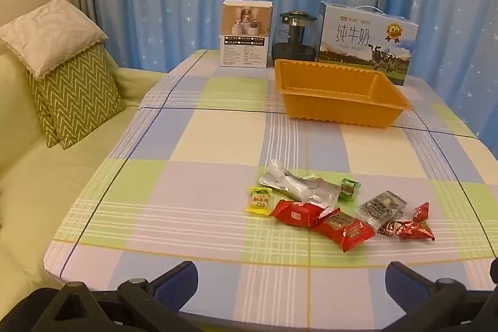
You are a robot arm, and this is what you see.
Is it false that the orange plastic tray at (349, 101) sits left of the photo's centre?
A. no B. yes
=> B.
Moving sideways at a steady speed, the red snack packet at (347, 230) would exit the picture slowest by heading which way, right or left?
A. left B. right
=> A.
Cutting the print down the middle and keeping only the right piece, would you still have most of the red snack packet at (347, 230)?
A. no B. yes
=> B.
